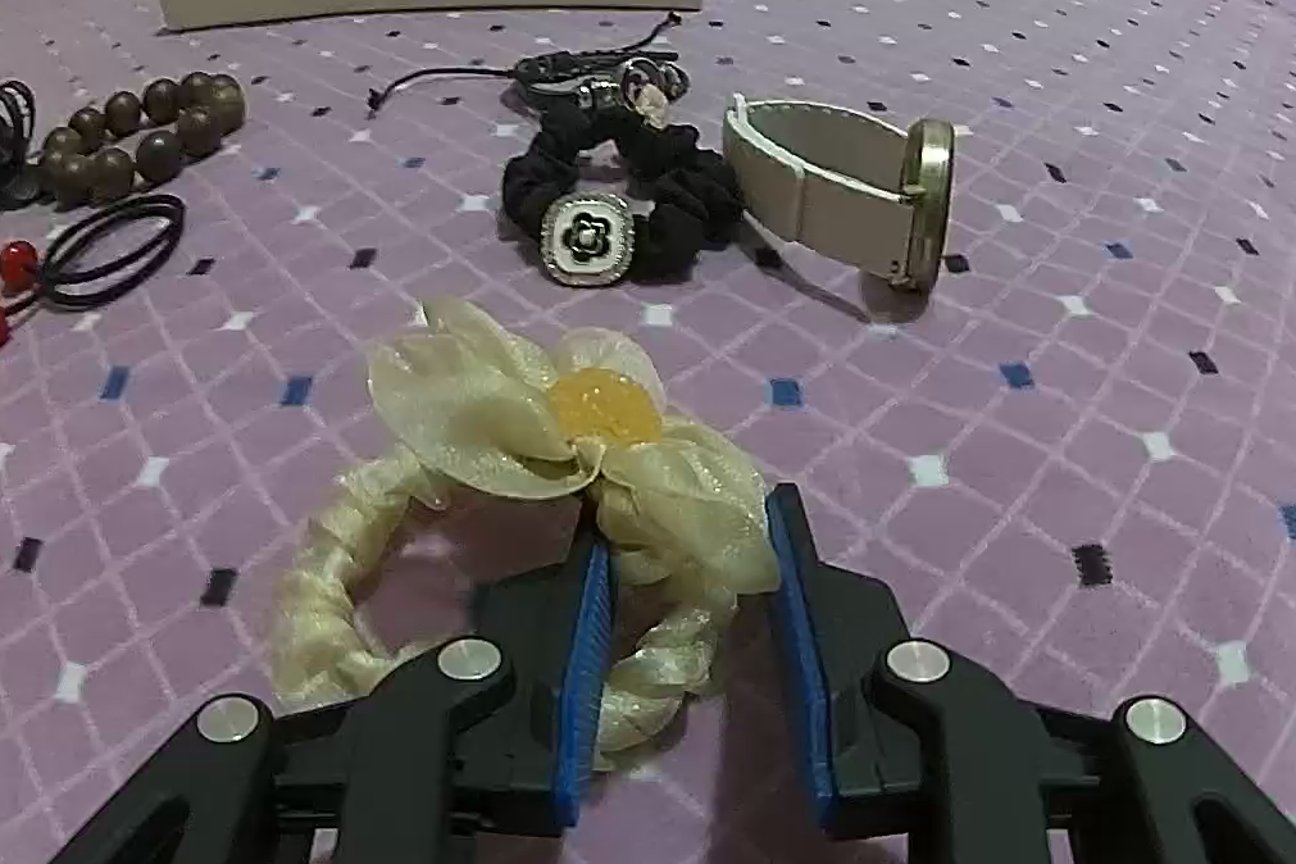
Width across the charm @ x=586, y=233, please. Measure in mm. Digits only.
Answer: 23
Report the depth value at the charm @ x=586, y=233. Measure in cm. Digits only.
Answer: 19.0
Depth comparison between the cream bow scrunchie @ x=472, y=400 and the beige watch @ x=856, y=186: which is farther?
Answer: beige watch
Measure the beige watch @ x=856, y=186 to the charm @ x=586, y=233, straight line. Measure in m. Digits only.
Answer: 0.065
